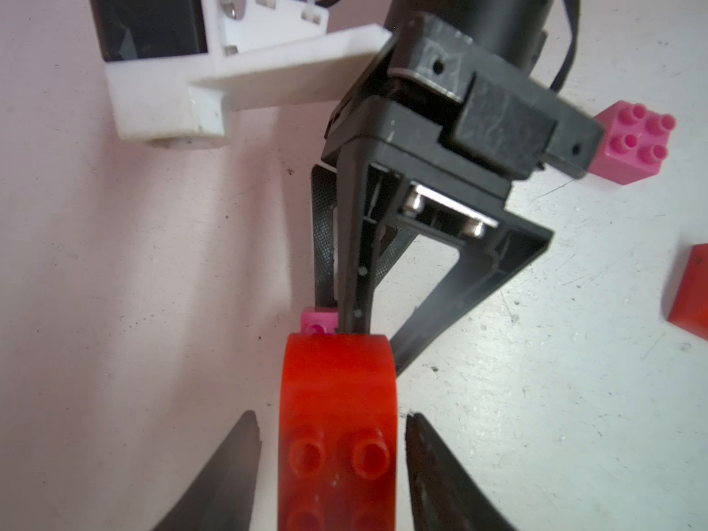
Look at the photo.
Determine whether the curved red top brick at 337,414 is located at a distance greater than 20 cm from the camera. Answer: No.
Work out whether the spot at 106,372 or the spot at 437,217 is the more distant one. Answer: spot at 106,372
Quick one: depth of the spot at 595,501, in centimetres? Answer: 18.1
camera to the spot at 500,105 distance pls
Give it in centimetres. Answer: 7.8
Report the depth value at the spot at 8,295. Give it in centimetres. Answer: 15.9
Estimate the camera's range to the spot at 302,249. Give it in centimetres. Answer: 17.5
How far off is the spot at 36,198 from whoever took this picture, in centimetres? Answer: 16.4
